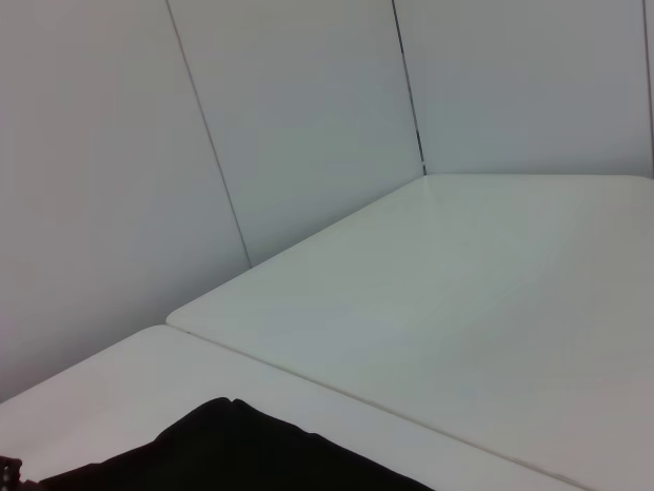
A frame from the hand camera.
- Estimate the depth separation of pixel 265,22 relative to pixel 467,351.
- 339 mm
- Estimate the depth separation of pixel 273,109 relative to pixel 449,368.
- 395 mm
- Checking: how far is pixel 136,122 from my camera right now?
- 866 mm
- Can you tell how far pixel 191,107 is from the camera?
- 905 mm
